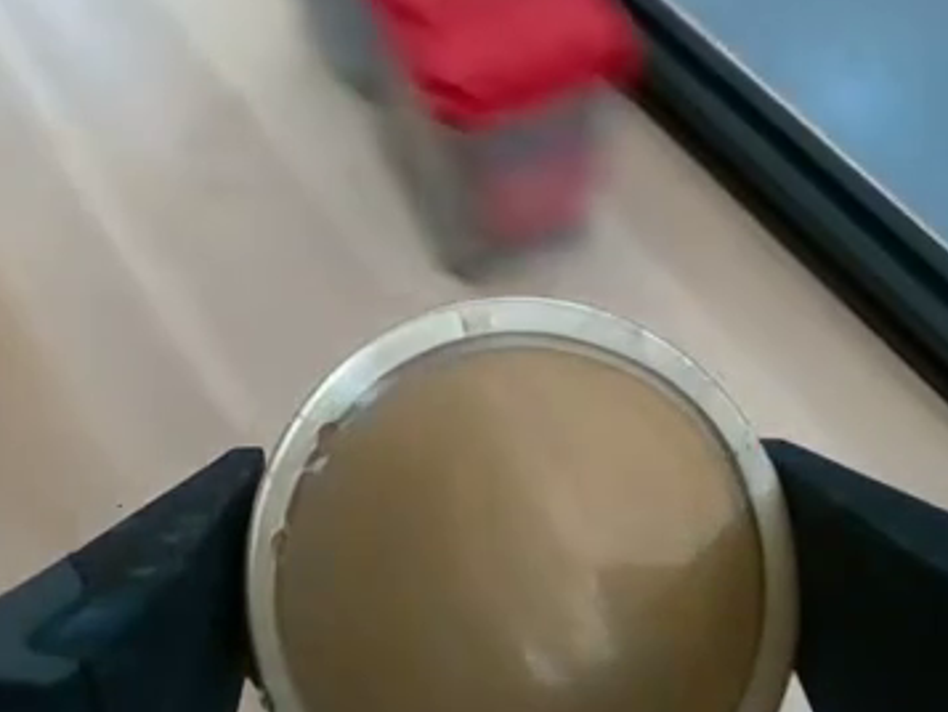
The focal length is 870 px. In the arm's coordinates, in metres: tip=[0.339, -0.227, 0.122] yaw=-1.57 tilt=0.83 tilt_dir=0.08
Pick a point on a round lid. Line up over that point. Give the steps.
Round lid: at (521, 615)
Where the gripper would land: (502, 496)
Error right in the image ≈ 0.002 m
Error up in the image ≈ -0.017 m
Image right, in the arm's axes = (cos(yaw), sin(yaw)) = (cos(-1.57), sin(-1.57)) = (0.001, -1.000)
Image up, in the arm's axes = (-sin(yaw), cos(yaw)) = (1.000, 0.001)
Move = error right * image right + error up * image up = 0.002 * (0.001, -1.000) + (-0.017) * (1.000, 0.001) = (-0.017, -0.002) m
Goal = tip + move = (0.339, -0.227) + (-0.017, -0.002) = (0.322, -0.229) m
Length of the move = sqrt((-0.017)^2 + (-0.002)^2) = 0.017 m
Lined up already (within 0.02 m)? 0.017 < 0.02, so yes
